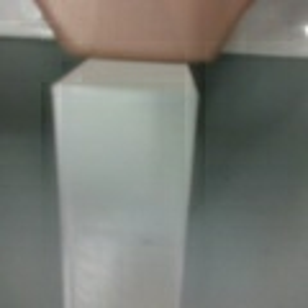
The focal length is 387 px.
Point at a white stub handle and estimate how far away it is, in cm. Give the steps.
Position in the image: (124, 193)
Opposite edges: (60, 183), (188, 183)
Apparent size = 188 - 60 = 128 px
Real size ~ 1.8 cm
Distance from the camera = focal length * real size / apparent size = 387 * 1.8 / 128 = 5.4 cm
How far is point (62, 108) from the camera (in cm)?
5.2
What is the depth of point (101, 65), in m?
0.068
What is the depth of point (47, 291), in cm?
16.0
